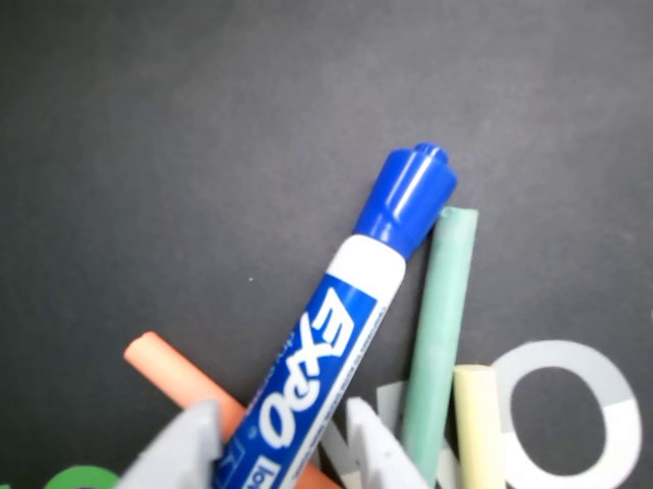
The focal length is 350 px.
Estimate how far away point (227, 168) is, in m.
0.104
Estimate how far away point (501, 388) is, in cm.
8.9
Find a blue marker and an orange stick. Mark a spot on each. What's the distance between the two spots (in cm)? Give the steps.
Blue marker: at (352, 326), depth: about 7.5 cm
Orange stick: at (173, 372), depth: about 9.4 cm
Offset across the image: about 4.9 cm
Depth offset = 9.4 - 7.5 = 1.9 cm
Distance = sqrt(offset across the image^2 + depth offset^2) = sqrt(4.9^2 + 1.9^2) = 5.3 cm
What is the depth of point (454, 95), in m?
0.096
